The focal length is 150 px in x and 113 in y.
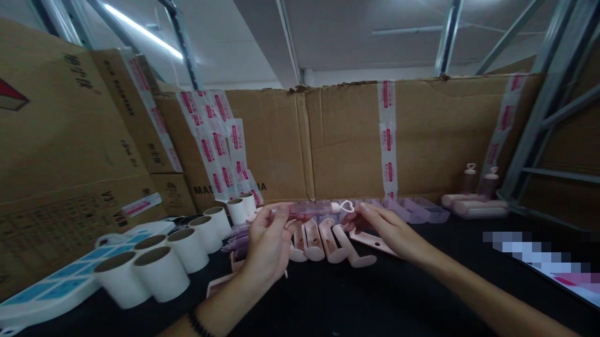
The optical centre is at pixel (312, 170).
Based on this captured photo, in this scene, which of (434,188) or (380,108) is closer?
(380,108)

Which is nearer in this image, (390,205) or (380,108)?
(380,108)

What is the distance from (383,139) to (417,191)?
0.270m

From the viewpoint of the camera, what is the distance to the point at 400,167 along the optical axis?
0.488 metres

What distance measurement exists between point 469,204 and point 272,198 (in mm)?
580

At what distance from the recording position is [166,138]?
42.8 cm

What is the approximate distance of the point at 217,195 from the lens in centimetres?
50.2

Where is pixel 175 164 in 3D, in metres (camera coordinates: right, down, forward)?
(-0.406, -0.025, 0.452)

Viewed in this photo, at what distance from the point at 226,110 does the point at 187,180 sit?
0.313 metres

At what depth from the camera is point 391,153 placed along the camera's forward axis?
472 millimetres

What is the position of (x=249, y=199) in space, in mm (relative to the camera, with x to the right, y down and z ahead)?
(-193, 115, 463)

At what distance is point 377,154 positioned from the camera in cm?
47.2

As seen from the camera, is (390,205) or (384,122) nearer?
(384,122)

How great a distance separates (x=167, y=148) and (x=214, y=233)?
34.6 centimetres

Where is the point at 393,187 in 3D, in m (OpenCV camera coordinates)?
(0.267, 0.075, 0.508)

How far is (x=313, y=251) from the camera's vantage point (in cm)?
29.6

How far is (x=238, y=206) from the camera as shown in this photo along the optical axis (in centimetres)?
43.8

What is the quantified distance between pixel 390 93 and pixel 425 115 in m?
0.135

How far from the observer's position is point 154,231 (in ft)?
1.287

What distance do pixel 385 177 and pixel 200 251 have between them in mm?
531

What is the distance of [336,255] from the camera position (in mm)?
287
